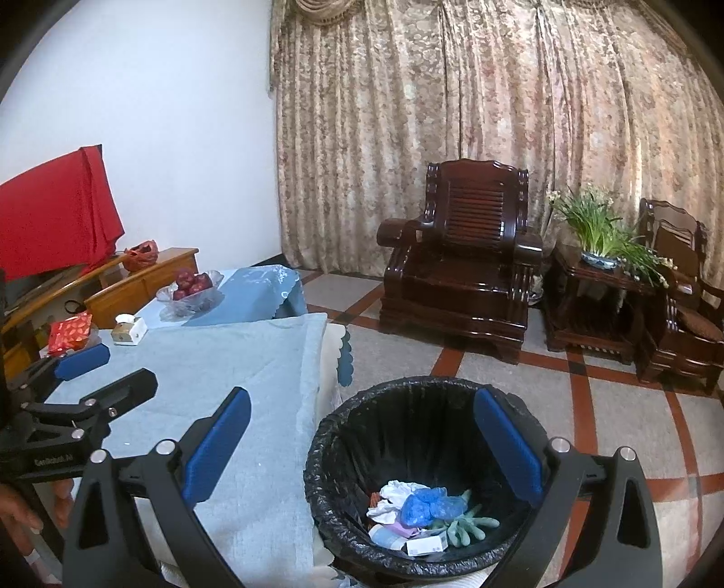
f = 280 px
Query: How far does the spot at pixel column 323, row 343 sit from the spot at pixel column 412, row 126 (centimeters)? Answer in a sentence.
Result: Between the spot at pixel column 412, row 126 and the spot at pixel column 323, row 343, the distance is 188.9 cm.
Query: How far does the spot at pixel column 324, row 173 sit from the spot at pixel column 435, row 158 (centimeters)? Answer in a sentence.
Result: Between the spot at pixel column 435, row 158 and the spot at pixel column 324, row 173, the distance is 101.7 cm.
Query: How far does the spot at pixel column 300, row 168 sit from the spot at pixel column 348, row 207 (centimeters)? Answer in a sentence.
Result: Between the spot at pixel column 348, row 207 and the spot at pixel column 300, row 168, the distance is 65.2 cm.
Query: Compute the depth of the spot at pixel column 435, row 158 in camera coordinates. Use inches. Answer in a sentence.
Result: The camera sees the spot at pixel column 435, row 158 at a depth of 69.4 in.
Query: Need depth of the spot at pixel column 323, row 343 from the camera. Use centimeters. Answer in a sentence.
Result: The camera is separated from the spot at pixel column 323, row 343 by 62.6 cm.
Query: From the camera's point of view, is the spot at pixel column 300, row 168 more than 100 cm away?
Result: Yes.
